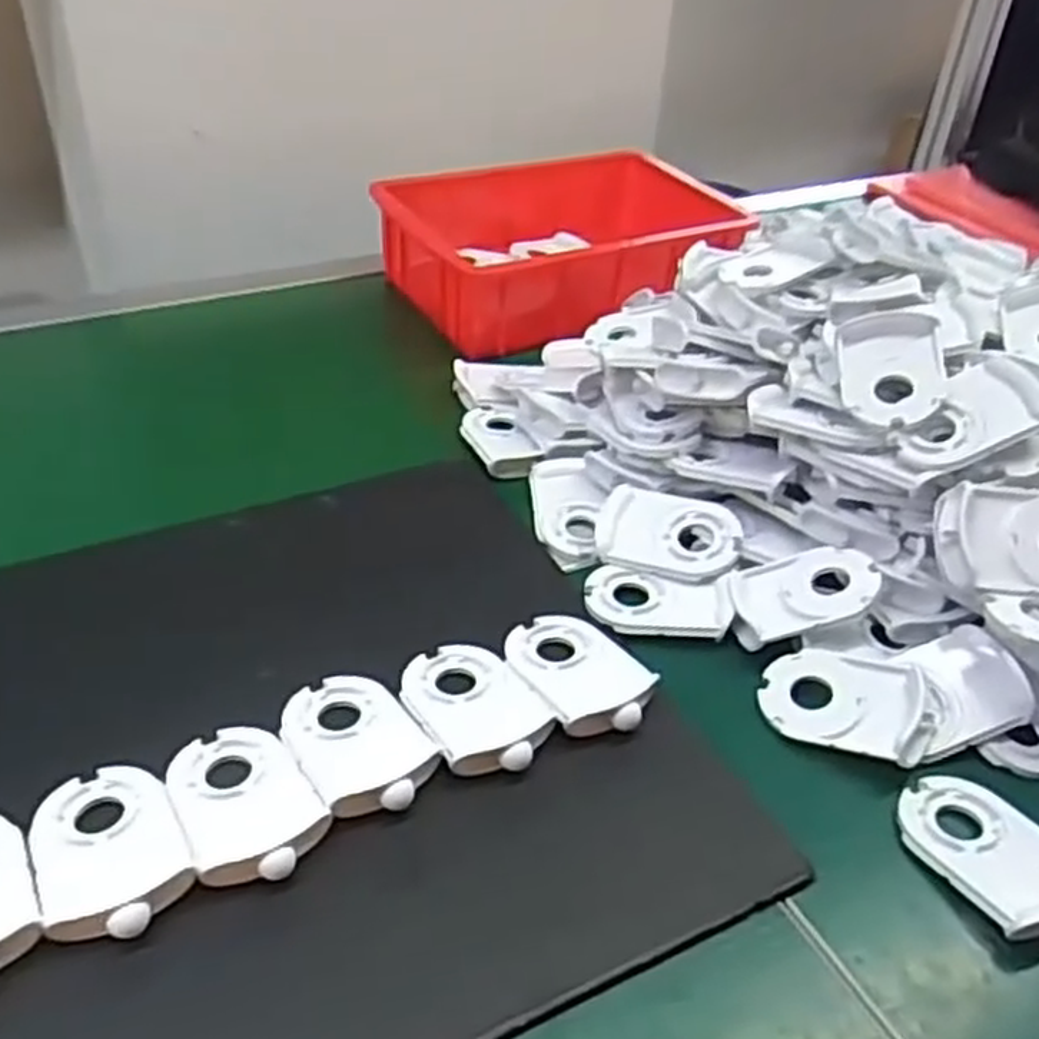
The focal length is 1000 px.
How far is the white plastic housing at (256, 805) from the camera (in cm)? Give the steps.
Edges: (224, 728), (278, 881)
True span ≈ 7.4 cm
Span in pixels = √((278 - 224)² + (881 - 728)²) = 162 px
Distance from the camera = focal length · true span / span in pixels = 1000 · 7.4 / 162 = 45.7 cm
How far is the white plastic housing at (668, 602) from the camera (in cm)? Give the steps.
Edges: (584, 597), (734, 611)
True span ≈ 8.8 cm
Span in pixels = √((734 - 584)² + (611 - 597)²) = 151 px
Distance from the camera = focal length · true span / span in pixels = 1000 · 8.8 / 151 = 58.3 cm
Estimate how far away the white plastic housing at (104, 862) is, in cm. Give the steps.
Edges: (116, 765), (116, 938)
True span ≈ 7.5 cm
Span in pixels = 938 - 765 = 173 px
Distance from the camera = focal length · true span / span in pixels = 1000 · 7.5 / 173 = 43.4 cm
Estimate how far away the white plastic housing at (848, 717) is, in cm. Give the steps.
Edges: (762, 681), (934, 722)
True span ≈ 9.2 cm
Span in pixels = √((934 - 762)² + (722 - 681)²) = 177 px
Distance from the camera = focal length · true span / span in pixels = 1000 · 9.2 / 177 = 52.0 cm
